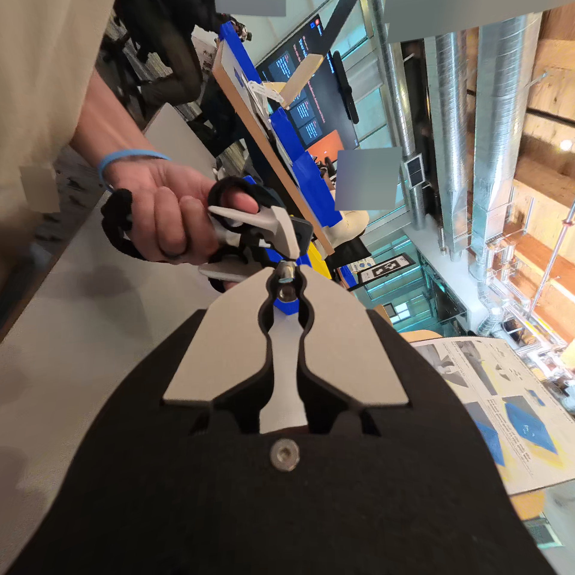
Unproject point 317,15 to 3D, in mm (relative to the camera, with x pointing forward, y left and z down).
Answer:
(2787, -348, -3139)

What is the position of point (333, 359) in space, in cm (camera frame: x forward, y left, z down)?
(7.4, -1.4, 2.2)

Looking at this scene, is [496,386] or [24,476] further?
[496,386]

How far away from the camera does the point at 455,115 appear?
3.003 metres

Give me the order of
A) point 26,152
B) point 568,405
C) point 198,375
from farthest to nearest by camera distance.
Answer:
point 568,405 → point 26,152 → point 198,375

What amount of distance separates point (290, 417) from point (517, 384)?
516 mm

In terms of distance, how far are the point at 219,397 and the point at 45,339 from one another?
19.4 centimetres

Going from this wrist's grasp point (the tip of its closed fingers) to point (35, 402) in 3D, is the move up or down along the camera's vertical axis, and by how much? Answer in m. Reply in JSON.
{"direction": "down", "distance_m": 0.084}

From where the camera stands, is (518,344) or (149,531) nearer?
(149,531)

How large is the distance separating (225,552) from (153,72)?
320.2 cm

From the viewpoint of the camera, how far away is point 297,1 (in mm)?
3414

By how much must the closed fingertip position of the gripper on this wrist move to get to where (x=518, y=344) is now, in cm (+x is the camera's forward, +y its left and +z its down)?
(454.0, -448.6, 112.3)

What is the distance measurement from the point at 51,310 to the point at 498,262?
5847 millimetres

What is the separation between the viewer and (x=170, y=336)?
0.083 m

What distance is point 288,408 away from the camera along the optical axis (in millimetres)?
422

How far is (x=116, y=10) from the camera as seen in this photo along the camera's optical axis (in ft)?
4.767

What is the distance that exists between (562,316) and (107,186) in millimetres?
6025

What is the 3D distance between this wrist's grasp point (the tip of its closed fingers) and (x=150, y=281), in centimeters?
21.6

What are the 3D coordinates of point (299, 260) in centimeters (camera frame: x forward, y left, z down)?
(70.2, -3.4, -7.8)

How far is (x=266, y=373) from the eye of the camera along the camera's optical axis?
0.232 feet

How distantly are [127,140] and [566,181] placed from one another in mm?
4295

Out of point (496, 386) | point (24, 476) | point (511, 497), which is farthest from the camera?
point (496, 386)

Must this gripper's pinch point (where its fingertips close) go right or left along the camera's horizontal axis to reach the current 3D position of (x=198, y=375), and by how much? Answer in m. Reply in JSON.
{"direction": "left", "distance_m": 0.025}

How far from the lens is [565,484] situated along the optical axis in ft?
13.376

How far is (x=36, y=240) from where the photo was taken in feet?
0.878

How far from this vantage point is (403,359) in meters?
0.075

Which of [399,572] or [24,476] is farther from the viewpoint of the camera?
[24,476]
